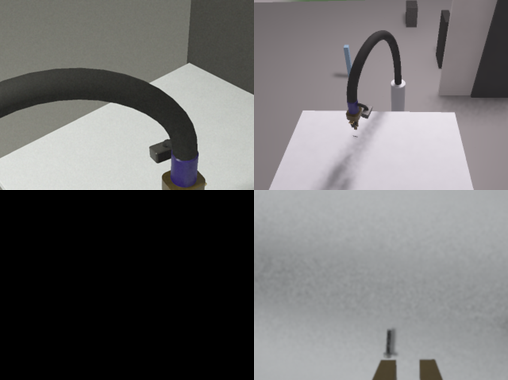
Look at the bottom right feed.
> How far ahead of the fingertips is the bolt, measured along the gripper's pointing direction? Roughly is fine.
~4 inches
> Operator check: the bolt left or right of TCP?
Left
